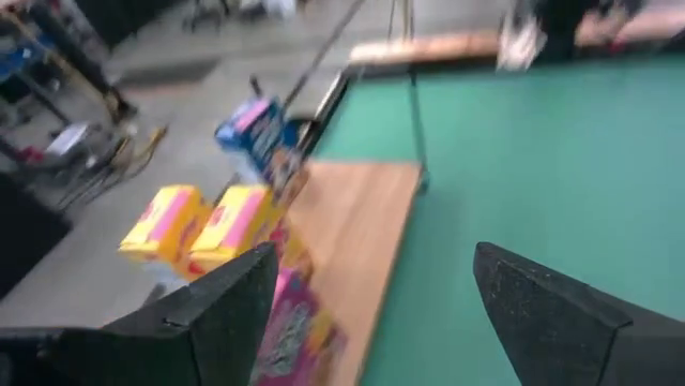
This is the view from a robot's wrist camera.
If the yellow cereal box at (155, 246) is the target, which direction of camera turn would correct the aim, right or left?
left
Suppose you trimmed away the left half of the picture. Would most of the yellow cereal box at (155, 246) remain?
no
